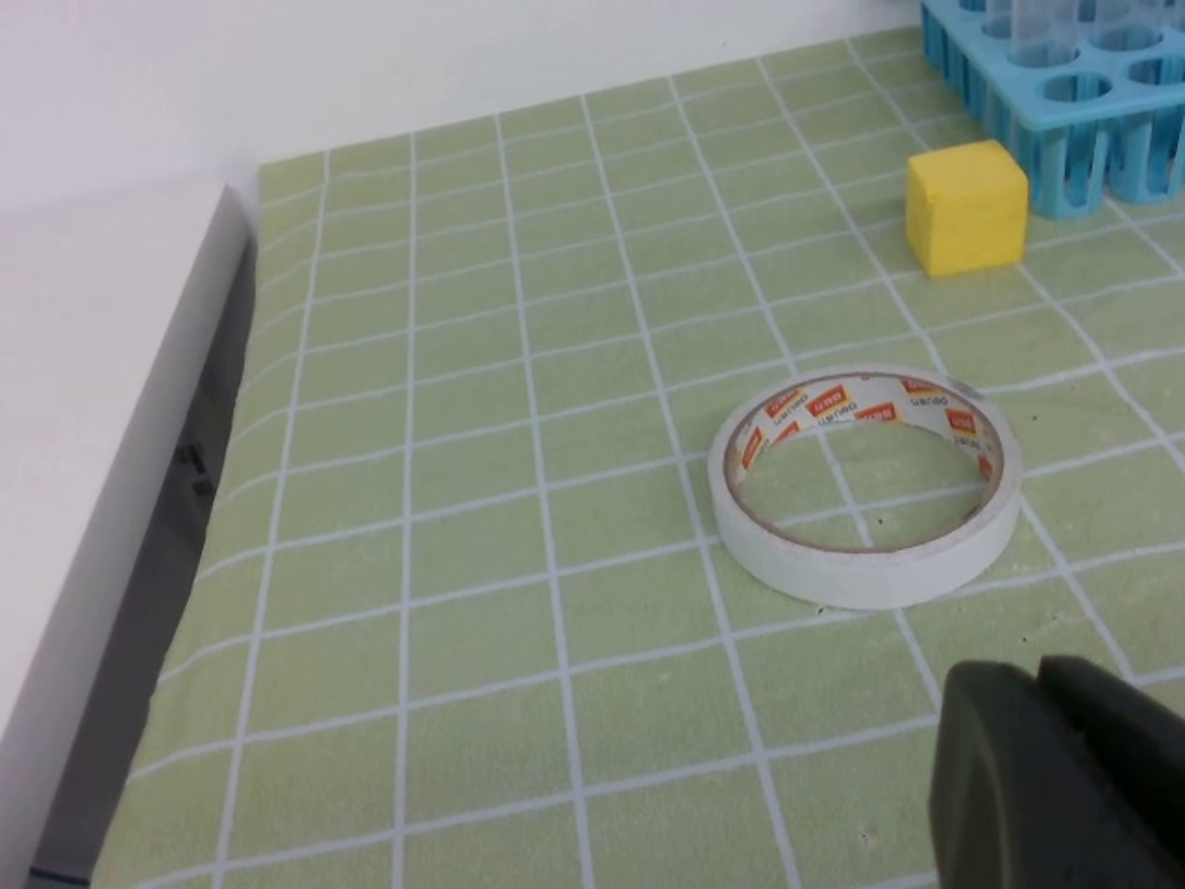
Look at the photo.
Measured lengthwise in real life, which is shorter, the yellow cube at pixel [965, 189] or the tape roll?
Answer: the yellow cube
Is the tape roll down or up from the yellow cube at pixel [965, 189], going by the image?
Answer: down
